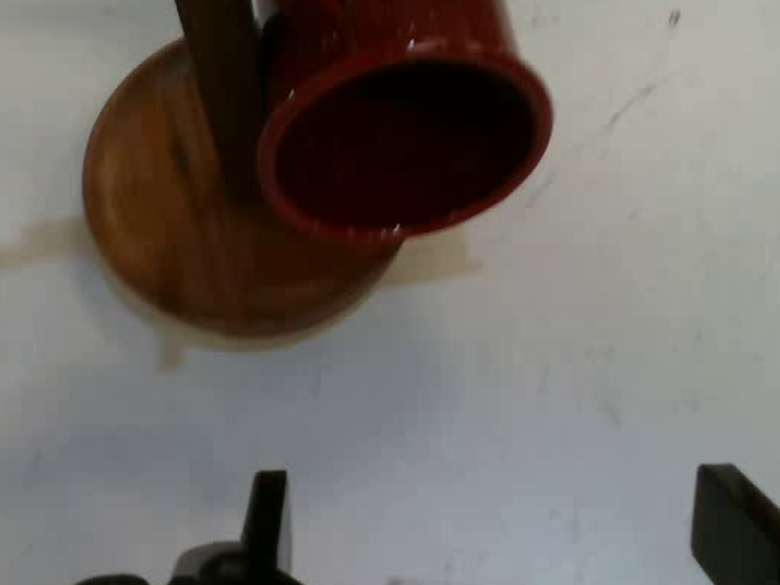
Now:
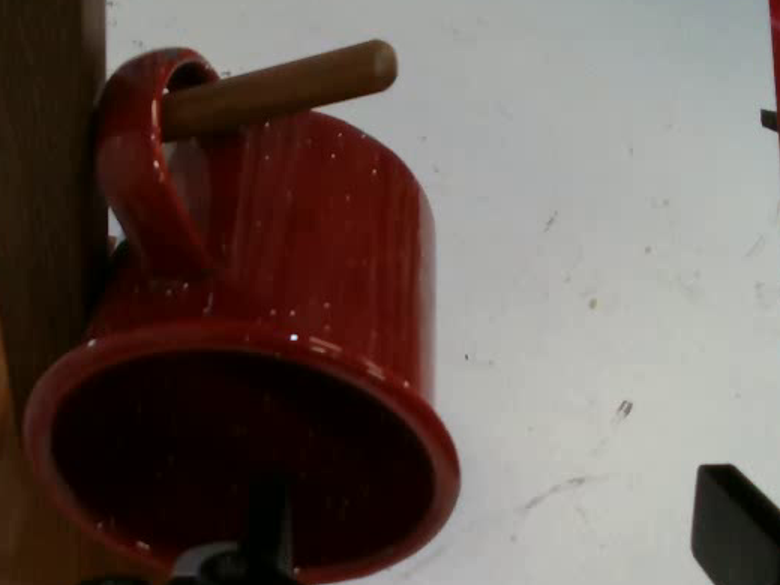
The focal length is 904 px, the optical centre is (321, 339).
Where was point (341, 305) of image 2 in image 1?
[439, 9]
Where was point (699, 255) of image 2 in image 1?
out of view
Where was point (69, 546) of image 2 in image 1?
[292, 253]
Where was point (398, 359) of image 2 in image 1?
[489, 31]
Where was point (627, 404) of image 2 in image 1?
[676, 13]
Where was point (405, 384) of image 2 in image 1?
[499, 49]
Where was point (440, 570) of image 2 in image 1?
[556, 191]
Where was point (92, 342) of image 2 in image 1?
[288, 92]
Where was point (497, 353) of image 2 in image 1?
[558, 10]
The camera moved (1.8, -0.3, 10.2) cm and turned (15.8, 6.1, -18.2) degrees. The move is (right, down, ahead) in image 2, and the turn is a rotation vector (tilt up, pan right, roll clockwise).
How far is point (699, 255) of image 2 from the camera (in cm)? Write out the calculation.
Match in image 1: out of view, so can't triangulate
Depth by eye ~ 40.2 cm
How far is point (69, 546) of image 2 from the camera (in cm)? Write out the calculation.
Match in image 1: (292, 253)
Lens distortion: small
With the camera's turn undone = (292, 253) rotated by (-15.8, -6.1, 18.2) degrees = (184, 480)
Parallax in x = 184 - 69 = 115 px
Pixels from centre = 184 - 321 = -137 px
Depth = (focal length * move right - pixels from centre * move ahead) / parallax = (904 * 1.8 - (-137) * 10.2) / 115 = (1627.2 - (-1397.4)) / 115 = 3024.6 / 115 = 26.3 cm
